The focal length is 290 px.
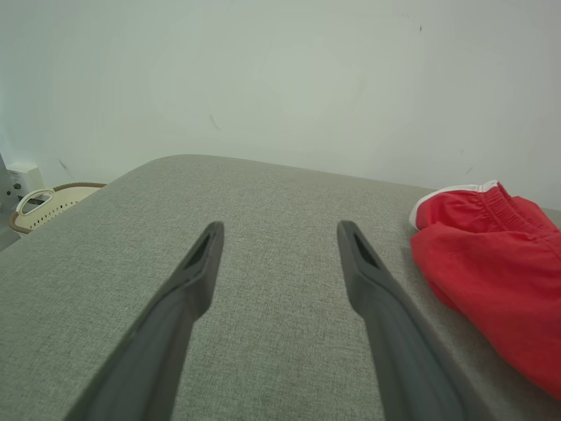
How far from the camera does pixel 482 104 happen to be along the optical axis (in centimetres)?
52.7

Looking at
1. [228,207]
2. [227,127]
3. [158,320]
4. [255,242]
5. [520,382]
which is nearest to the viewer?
[158,320]

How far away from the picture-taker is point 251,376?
0.593 ft

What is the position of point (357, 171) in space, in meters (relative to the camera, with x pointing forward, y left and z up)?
(0.624, -0.167, 0.085)

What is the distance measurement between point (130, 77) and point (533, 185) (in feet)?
2.903

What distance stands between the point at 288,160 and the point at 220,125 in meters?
0.169

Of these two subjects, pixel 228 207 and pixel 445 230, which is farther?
pixel 228 207

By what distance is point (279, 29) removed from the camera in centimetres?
52.5

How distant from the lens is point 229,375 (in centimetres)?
18.0

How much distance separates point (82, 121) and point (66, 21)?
21.7 centimetres

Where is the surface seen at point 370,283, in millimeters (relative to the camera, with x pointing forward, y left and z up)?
(79, -24, -20)

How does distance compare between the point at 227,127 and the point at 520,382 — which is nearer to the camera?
the point at 520,382

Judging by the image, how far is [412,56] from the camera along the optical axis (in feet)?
1.673

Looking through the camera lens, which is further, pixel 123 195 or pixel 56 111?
pixel 56 111

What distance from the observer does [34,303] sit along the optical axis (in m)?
0.212

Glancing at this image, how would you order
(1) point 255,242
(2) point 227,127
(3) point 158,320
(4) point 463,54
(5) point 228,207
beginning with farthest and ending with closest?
1. (2) point 227,127
2. (4) point 463,54
3. (5) point 228,207
4. (1) point 255,242
5. (3) point 158,320

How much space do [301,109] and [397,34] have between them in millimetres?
215

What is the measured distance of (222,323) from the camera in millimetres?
207

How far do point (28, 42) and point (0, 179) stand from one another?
1.172 ft

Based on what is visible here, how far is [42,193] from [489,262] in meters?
0.945

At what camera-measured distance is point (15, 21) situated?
58.9 cm

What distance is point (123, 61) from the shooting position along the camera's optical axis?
0.595 m

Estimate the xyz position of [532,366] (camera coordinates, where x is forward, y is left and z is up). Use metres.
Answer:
(0.172, -0.154, -0.095)
